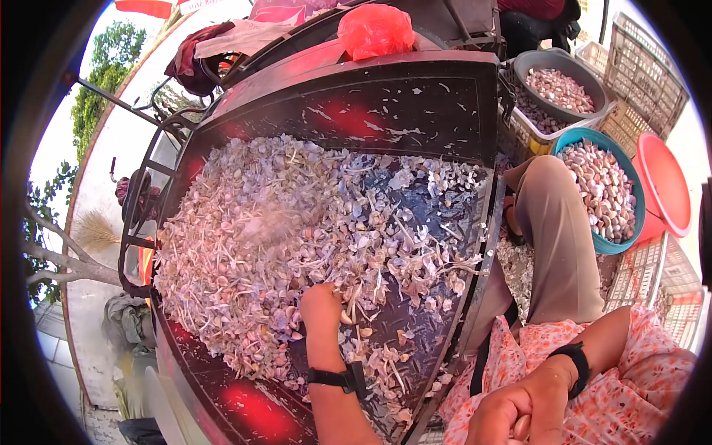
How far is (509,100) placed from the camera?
0.207 meters

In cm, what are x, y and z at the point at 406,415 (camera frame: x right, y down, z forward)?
(6.5, 33.6, 32.2)

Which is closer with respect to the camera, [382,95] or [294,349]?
[382,95]

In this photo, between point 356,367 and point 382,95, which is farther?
point 356,367

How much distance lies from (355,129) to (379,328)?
0.376 metres

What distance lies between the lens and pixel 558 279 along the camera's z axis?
286 mm

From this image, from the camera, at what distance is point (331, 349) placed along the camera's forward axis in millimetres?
307

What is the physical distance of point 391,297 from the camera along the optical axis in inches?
16.00

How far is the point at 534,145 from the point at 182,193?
118.2 centimetres

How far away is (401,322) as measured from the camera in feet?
1.271

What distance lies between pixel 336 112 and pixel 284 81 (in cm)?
11.8

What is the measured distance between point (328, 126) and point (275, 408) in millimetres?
598

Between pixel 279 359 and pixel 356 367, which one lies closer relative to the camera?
pixel 356 367

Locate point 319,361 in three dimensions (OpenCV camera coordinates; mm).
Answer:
(-77, 188, 294)

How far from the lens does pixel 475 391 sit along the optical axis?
28.3 cm

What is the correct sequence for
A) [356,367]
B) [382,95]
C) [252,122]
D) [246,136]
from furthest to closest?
[246,136], [252,122], [356,367], [382,95]

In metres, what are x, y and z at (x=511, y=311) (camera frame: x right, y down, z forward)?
(0.308, 0.167, 0.410)

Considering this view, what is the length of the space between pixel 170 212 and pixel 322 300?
0.685 m

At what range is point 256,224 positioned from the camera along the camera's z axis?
45.1 cm

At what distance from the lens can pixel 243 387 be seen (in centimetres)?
37.2

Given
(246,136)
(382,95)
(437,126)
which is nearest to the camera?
(382,95)

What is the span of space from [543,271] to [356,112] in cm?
42.7

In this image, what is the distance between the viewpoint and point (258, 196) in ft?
1.561
